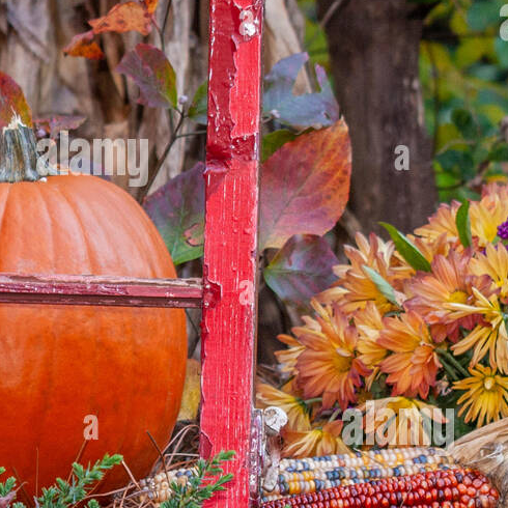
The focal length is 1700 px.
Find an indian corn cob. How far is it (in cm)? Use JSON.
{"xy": [326, 471], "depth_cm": 140.2}
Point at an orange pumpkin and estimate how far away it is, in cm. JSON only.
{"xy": [7, 348], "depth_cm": 142.7}
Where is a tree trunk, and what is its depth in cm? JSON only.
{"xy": [369, 60], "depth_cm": 206.6}
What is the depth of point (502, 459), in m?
1.37
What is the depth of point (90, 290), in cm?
126.6
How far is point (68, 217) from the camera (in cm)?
146.4
